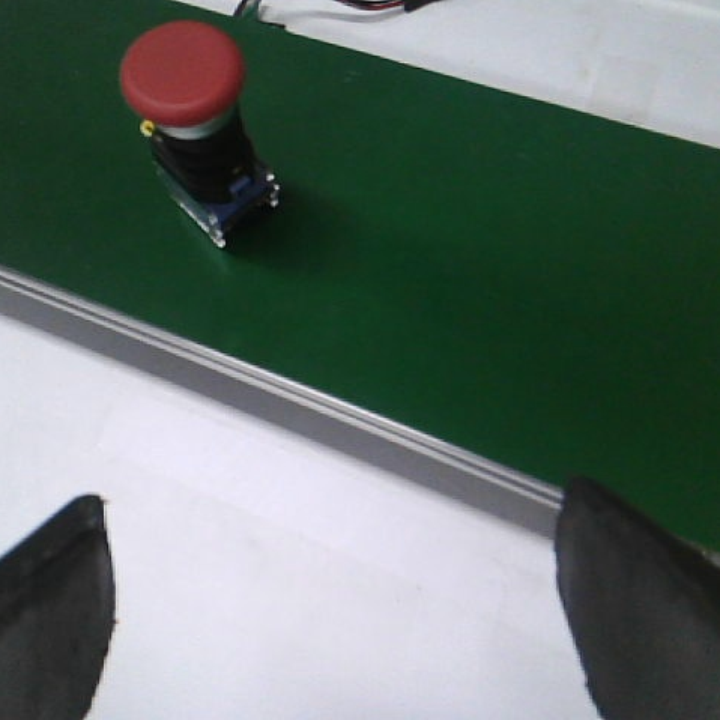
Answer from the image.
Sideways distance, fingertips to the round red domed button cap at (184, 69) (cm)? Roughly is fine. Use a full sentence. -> With respect to the gripper tips, the lateral displacement of the round red domed button cap at (184, 69) is 5 cm left.
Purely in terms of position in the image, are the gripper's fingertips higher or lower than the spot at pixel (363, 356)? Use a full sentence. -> In the image, the gripper's fingertips appear lower than the spot at pixel (363, 356).
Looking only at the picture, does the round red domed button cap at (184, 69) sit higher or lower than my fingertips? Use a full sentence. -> The round red domed button cap at (184, 69) is higher in the picture.
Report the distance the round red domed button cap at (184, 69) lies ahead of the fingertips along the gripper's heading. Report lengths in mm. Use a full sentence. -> In the pointing direction, the distance still to close between the jaws and the round red domed button cap at (184, 69) is 131 mm.
